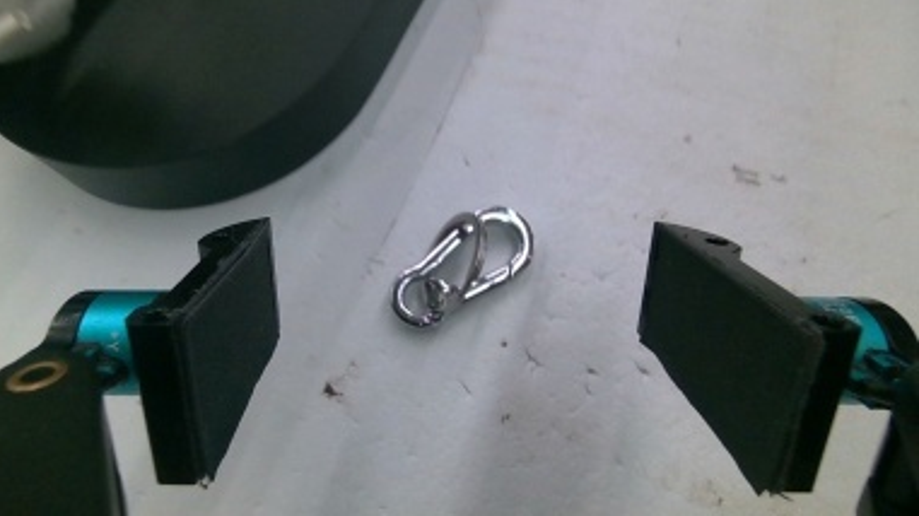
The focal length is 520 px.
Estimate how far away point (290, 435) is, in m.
0.15
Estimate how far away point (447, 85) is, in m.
0.19
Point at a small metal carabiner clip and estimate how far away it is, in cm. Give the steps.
Location: (445, 295)
Endpoints: (395, 301), (524, 222)
Size in pixels = sqrt((524 - 395)^2 + (301 - 222)^2) = 151 px
True size: about 4.8 cm
Depth = focal length * true size / size in pixels = 520 * 4.8 / 151 = 16.5 cm
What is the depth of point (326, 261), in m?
0.17
